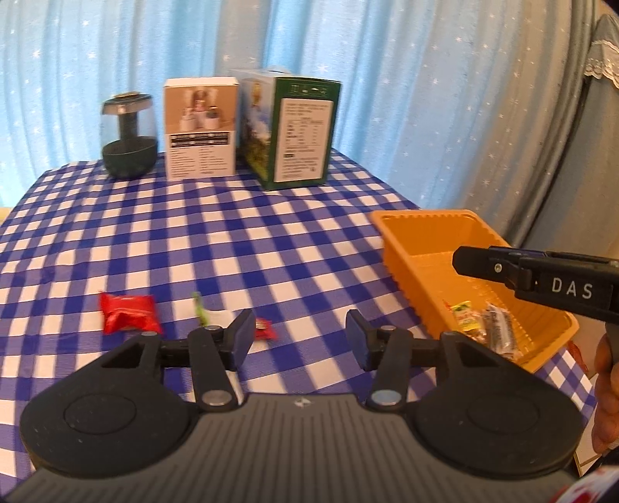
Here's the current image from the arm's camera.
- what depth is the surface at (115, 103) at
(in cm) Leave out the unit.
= 41.7
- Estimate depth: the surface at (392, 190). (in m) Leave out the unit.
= 0.588
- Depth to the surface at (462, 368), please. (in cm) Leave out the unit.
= 6.6
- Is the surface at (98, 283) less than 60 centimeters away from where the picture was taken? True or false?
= True.
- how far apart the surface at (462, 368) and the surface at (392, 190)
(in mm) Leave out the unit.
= 563
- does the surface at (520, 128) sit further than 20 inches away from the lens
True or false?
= True.
